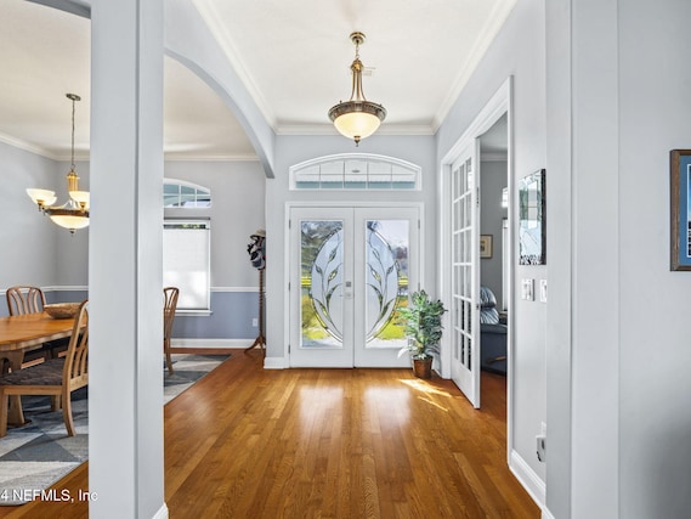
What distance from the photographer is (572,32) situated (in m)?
1.70

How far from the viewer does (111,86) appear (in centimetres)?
177

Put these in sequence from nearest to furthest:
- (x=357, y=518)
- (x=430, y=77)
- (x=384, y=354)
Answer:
1. (x=357, y=518)
2. (x=430, y=77)
3. (x=384, y=354)

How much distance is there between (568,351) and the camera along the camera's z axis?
5.63 feet

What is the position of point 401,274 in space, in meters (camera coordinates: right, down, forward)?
(0.68, 0.18, 5.10)

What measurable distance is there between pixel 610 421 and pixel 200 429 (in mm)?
2765

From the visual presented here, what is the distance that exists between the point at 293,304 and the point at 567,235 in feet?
12.5

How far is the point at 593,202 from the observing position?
170 centimetres

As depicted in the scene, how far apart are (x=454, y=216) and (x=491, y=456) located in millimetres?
2535

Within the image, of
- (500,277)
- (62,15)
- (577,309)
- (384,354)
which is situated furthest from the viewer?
(500,277)

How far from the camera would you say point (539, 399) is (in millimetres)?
2230

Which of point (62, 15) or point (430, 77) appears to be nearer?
point (62, 15)

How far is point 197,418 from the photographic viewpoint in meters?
3.49

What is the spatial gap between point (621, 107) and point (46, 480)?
11.7ft

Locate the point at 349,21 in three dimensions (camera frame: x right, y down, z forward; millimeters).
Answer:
(25, -1612, 2852)

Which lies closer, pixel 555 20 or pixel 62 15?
pixel 555 20

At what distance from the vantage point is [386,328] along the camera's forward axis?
16.8ft

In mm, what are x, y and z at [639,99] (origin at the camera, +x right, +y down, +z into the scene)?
(1249, -681, 1768)

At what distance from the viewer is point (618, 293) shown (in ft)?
5.65

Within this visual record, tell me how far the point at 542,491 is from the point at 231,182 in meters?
5.58

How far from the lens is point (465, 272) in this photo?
4130 mm

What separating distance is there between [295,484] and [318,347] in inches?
108

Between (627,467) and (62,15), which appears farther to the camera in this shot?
(62,15)
